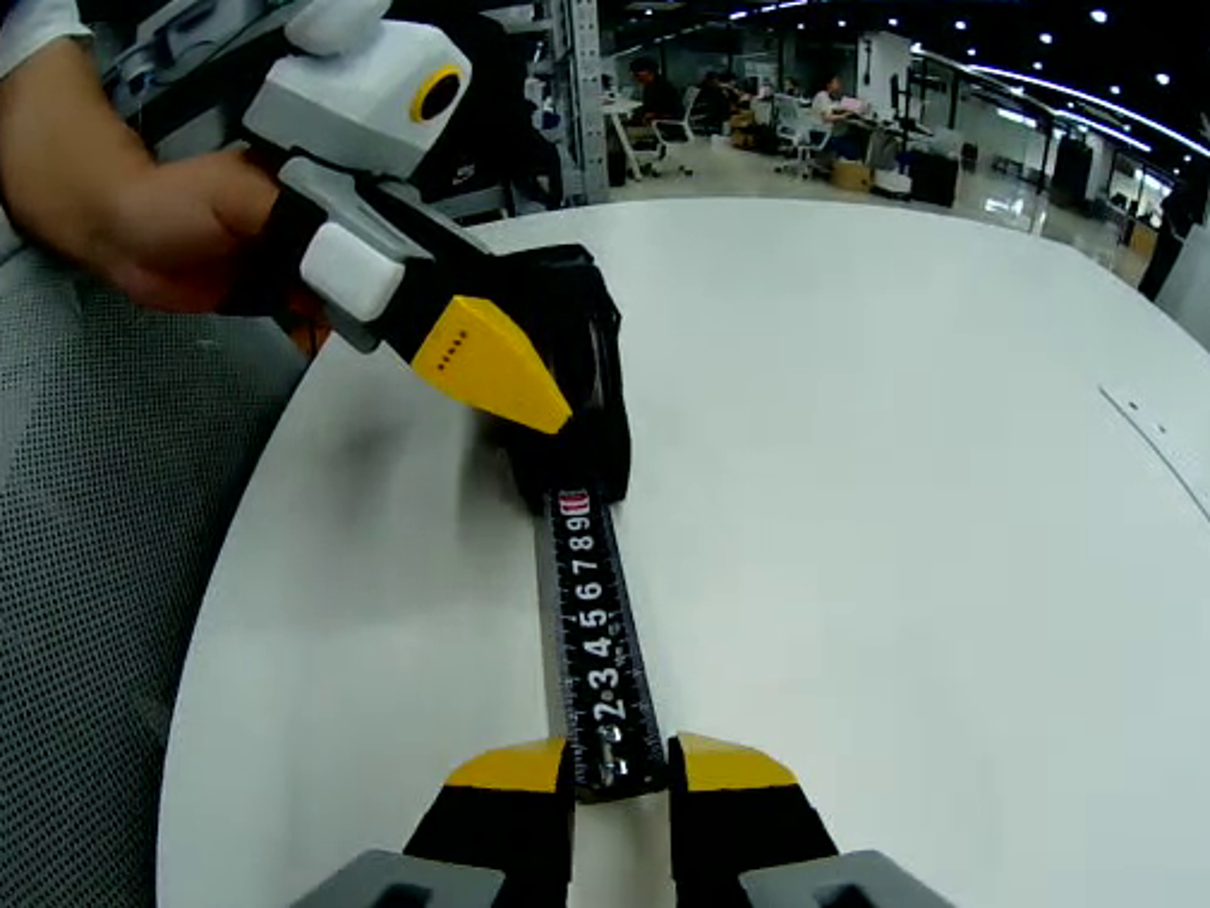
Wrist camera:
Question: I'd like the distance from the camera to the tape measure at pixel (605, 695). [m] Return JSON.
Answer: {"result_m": 0.123}

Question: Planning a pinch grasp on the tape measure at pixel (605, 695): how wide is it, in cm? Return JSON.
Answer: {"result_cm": 2.1}

